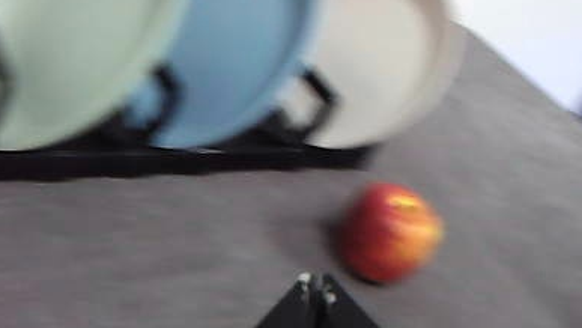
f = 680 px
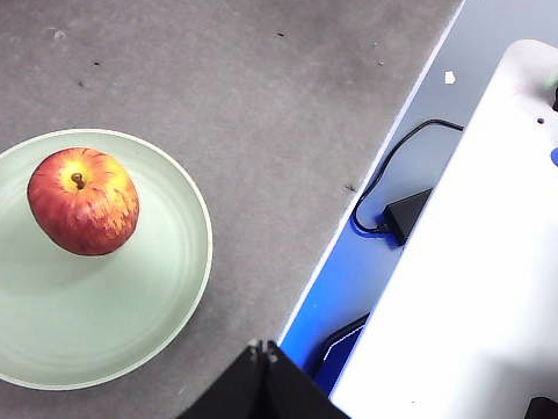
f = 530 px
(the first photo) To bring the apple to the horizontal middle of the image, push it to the left.
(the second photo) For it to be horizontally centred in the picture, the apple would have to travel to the right.
